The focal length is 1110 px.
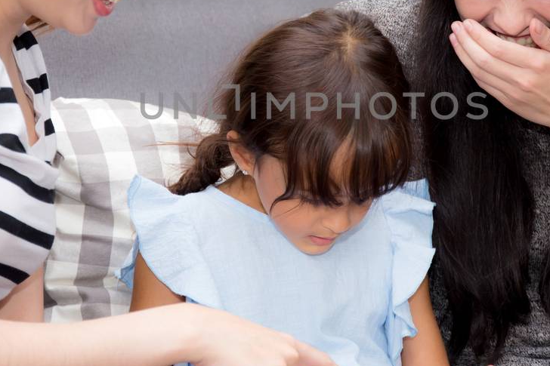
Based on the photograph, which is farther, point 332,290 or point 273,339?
point 332,290

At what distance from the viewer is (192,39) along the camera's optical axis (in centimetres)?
170

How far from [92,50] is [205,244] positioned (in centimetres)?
51

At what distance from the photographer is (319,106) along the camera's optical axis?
1.17 meters

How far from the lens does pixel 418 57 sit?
144 cm

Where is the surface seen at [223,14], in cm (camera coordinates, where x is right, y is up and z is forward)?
(-8, 27, 174)

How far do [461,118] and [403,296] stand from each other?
0.89 feet

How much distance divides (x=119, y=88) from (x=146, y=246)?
46 centimetres

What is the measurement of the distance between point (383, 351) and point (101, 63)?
635 millimetres

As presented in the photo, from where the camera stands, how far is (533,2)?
4.34ft

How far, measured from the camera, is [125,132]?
1481 mm

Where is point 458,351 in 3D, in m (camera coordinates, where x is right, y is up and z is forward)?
(0.23, -0.21, 1.41)

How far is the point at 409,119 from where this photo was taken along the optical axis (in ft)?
4.27

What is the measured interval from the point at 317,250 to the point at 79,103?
0.44 meters

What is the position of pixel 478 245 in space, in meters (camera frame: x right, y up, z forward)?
(0.25, -0.08, 1.38)

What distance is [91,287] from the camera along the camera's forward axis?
1.40 m

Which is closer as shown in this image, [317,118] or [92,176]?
[317,118]

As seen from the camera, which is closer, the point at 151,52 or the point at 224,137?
the point at 224,137

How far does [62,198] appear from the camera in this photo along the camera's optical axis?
1.43 m

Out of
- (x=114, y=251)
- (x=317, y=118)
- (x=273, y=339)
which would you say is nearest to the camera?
(x=273, y=339)

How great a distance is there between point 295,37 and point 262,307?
0.31 meters

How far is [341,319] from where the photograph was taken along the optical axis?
1285mm

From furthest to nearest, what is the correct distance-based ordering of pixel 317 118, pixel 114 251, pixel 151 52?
pixel 151 52 > pixel 114 251 > pixel 317 118
